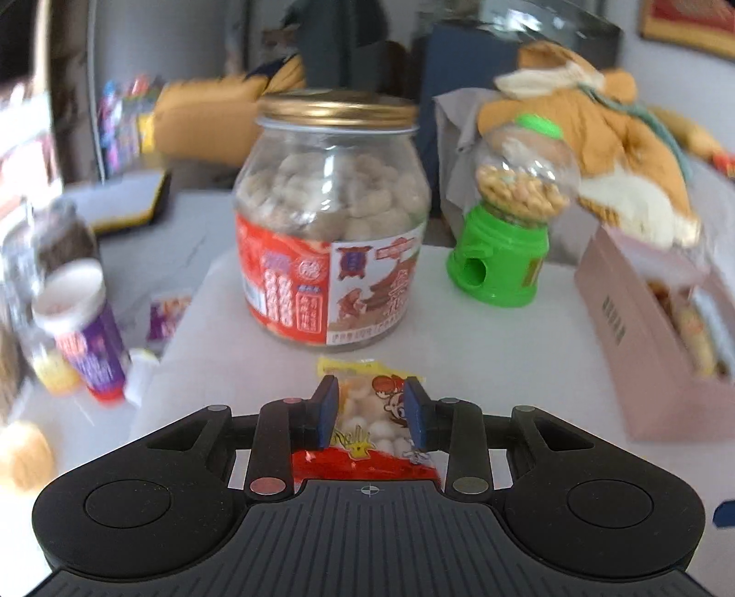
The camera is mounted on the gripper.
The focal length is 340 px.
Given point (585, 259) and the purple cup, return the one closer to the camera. the purple cup
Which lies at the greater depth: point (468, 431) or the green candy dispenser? the green candy dispenser
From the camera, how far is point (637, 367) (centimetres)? about 18.0 cm
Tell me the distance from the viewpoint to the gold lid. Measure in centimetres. about 13.9 cm
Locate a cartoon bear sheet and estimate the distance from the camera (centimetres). This image doesn't seem to have a cartoon bear sheet in it.
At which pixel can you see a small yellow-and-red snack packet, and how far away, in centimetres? (368, 416), 15.3 cm
